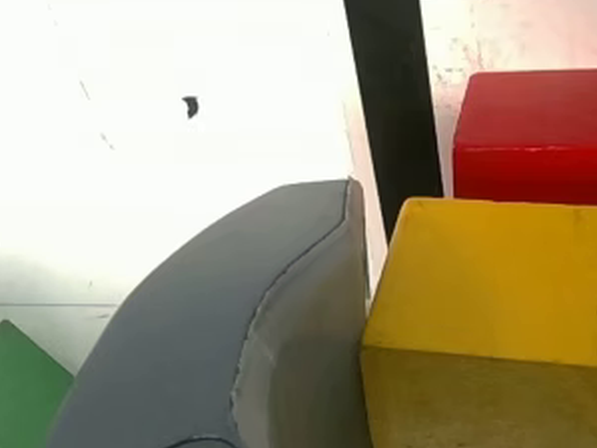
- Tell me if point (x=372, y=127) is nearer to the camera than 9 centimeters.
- nope
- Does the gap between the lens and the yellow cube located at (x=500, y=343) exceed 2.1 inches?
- yep
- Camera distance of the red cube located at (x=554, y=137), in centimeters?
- around 15.3 centimeters
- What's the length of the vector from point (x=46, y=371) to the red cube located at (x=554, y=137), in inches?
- around 8.2 inches
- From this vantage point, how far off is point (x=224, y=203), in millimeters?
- around 231 millimeters
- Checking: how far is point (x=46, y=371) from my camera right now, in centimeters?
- around 28.8 centimeters
